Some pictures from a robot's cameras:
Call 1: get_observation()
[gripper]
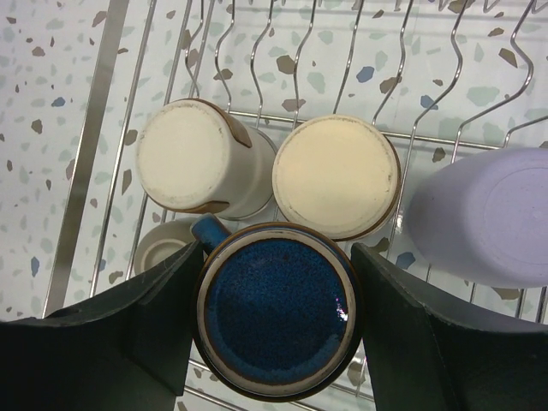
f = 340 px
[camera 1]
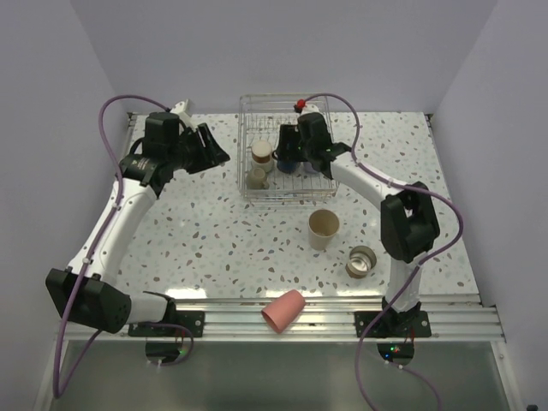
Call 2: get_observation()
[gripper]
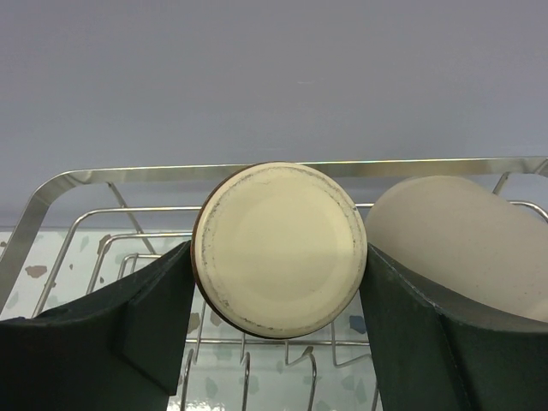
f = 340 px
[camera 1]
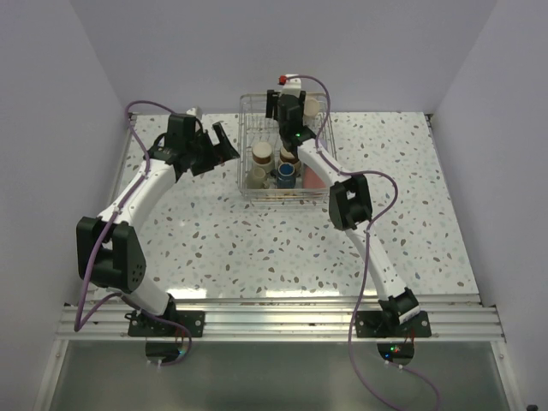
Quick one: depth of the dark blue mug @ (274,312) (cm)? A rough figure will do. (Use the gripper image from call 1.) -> 11 cm
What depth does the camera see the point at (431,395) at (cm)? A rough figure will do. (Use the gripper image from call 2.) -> 7 cm
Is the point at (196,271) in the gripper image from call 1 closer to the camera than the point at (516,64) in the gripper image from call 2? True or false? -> True
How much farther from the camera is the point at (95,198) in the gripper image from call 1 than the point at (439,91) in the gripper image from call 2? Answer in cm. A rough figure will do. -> 17 cm
